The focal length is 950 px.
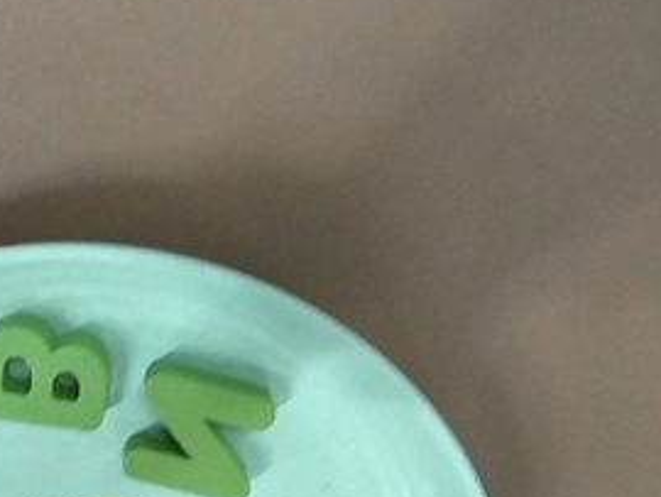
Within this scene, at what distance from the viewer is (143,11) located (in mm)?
203

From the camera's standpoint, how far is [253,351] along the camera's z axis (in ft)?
0.73

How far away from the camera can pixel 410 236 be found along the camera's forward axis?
0.740 feet

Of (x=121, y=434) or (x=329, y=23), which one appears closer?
(x=329, y=23)

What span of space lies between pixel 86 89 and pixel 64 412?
0.07m

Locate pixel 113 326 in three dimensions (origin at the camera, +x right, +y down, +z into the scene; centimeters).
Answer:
(-5.1, 1.8, 21.8)

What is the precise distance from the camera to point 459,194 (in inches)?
8.81

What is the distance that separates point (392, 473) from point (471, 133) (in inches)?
3.24

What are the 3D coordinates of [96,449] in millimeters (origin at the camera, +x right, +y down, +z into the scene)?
(-58, 50, 230)

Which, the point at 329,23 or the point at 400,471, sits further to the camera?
the point at 400,471

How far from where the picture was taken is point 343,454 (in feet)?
0.77

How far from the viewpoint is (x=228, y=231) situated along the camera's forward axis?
0.723 ft

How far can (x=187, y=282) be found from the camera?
0.20 metres

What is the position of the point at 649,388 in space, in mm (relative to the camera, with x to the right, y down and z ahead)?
(76, 34, 244)

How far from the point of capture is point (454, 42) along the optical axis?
21.3cm

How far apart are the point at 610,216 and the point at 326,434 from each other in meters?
0.08

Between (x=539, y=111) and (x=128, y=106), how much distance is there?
9.1 cm

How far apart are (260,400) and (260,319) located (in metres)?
0.02

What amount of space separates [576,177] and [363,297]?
0.05 meters

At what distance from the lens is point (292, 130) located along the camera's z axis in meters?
0.21
